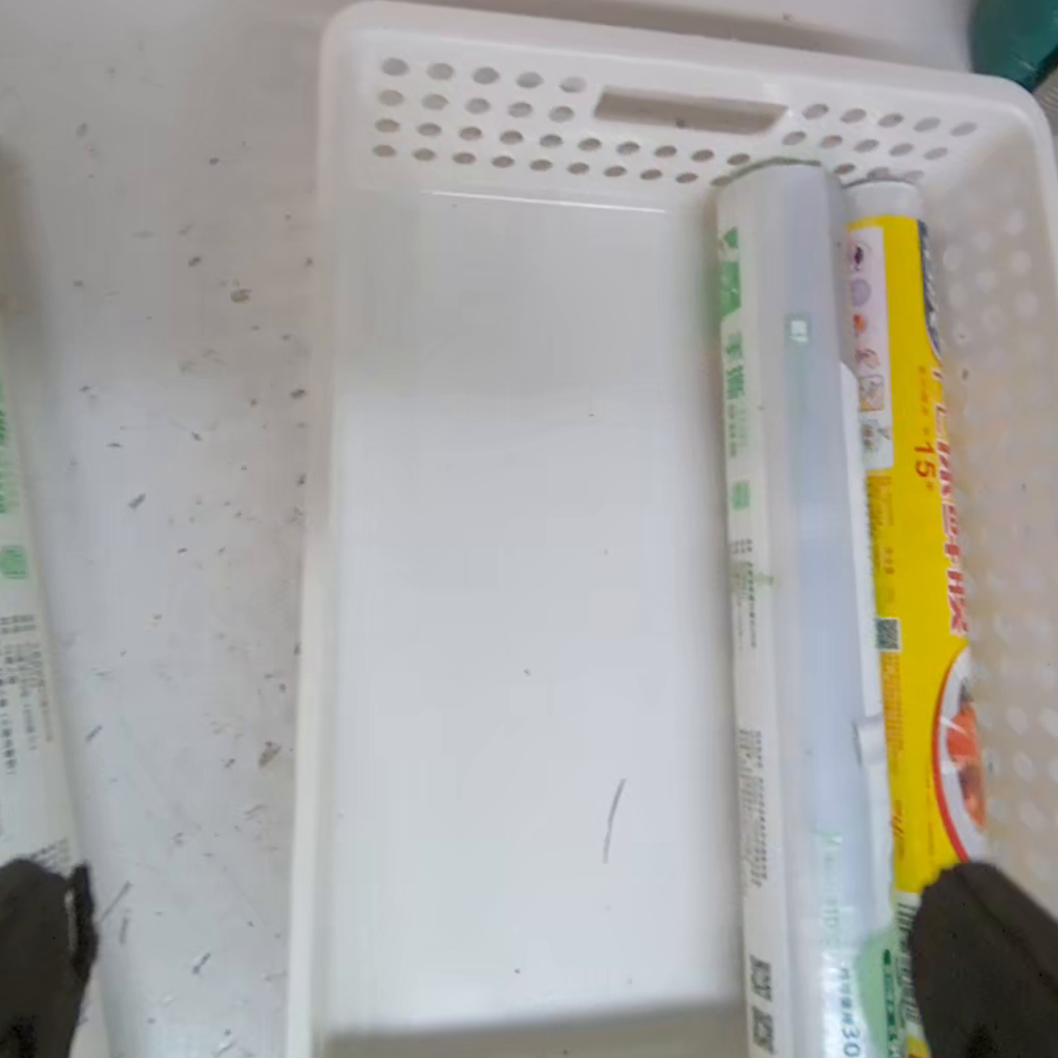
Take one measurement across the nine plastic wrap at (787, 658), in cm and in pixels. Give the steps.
True size ≈ 4.6 cm
Opposite edges: (733, 661), (876, 654)
Apparent size = √((876 − 733)² + (661 − 654)²) = 143 px
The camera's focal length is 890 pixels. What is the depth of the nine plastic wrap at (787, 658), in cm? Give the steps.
Distance from the camera = focal length × true size / apparent size = 890 × 4.6 / 143 = 28.6 cm
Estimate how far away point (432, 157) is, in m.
0.328
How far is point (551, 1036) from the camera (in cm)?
28.9
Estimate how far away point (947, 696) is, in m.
0.303
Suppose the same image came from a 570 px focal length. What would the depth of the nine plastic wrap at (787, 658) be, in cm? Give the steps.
Distance from the camera = focal length × true size / apparent size = 570 × 4.6 / 143 = 18.3 cm
